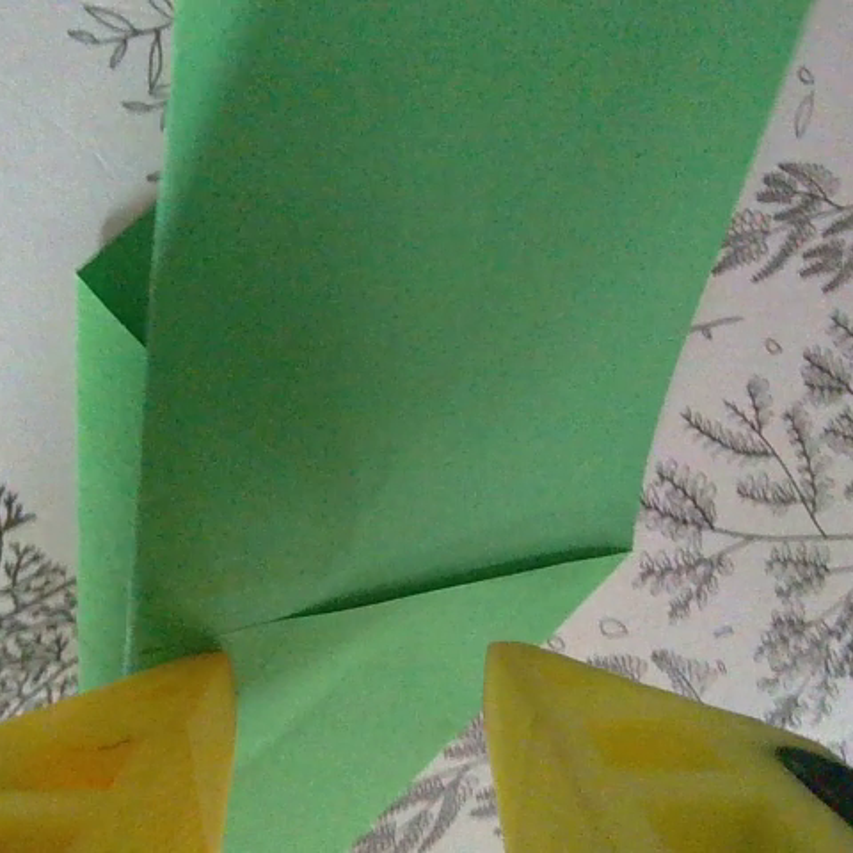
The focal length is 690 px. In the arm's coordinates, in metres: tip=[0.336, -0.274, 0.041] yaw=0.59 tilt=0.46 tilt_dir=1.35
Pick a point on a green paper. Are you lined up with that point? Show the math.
Green paper: pixel (441, 223)
Spot straight below the gripper: (358, 678)
Gap right in the picture ≈ 0.006 m
Gap up in the picture ≈ 0.058 m
Picture right, in the arm's axes = (cos(yaw), sin(yaw)) = (cos(0.59), sin(0.59)) = (0.831, 0.556)
Picture up, in the arm's axes = (-sin(yaw), cos(yaw)) = (-0.556, 0.831)
Move = gap right * picture right + gap up * picture up = 0.006 * (0.831, 0.556) + 0.058 * (-0.556, 0.831) = (-0.027, 0.052) m
Target = tip + move = (0.336, -0.274) + (-0.027, 0.052) = (0.309, -0.222) m
Length of the move = sqrt((-0.027)^2 + 0.052^2) = 0.059 m
Lined up (within 0.02 m)? 0.059 >= 0.02, so no
